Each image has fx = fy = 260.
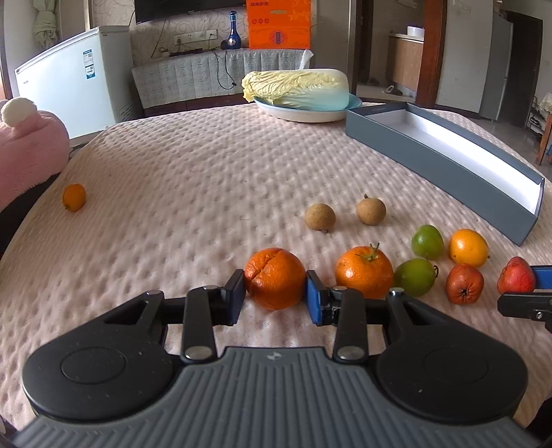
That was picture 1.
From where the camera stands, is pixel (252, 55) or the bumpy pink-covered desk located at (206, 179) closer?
The bumpy pink-covered desk located at (206, 179)
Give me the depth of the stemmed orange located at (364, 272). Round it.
~15 centimetres
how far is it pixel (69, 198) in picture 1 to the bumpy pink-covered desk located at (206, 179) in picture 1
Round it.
~17 centimetres
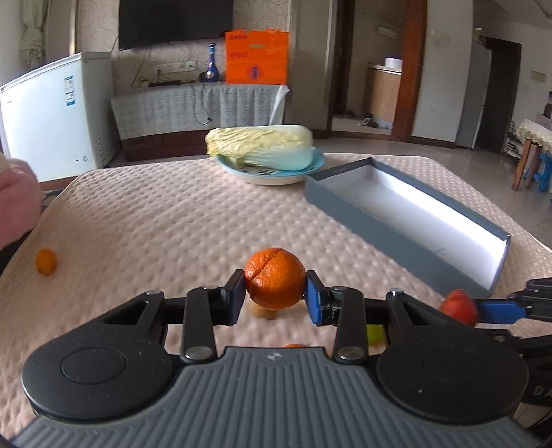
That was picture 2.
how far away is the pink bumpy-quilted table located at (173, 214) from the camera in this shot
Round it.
~35 centimetres
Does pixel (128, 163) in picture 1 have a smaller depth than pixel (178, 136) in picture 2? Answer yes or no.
Yes
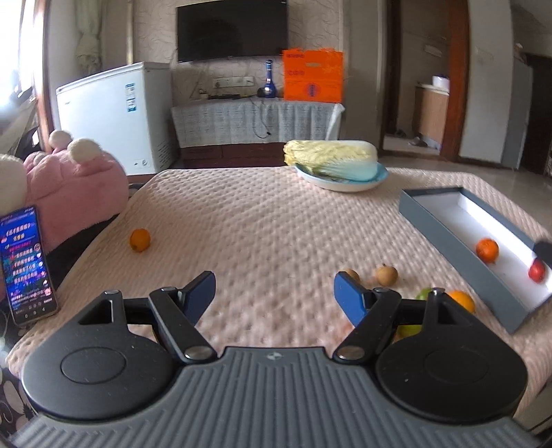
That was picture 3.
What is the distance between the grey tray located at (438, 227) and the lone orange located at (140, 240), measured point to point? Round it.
~42 centimetres
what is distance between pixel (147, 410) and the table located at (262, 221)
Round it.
~36 centimetres
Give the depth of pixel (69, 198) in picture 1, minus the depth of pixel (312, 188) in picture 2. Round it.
-15 centimetres
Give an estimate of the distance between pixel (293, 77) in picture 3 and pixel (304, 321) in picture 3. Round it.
~169 centimetres
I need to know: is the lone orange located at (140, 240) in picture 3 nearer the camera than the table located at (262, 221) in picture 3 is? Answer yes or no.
Yes
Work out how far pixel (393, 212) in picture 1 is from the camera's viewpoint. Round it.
~23 centimetres
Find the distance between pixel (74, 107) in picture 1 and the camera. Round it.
~120 centimetres
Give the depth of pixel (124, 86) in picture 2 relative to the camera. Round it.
~165 centimetres
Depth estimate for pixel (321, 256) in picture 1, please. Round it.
~19 centimetres
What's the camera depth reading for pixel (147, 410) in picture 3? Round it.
~4 centimetres
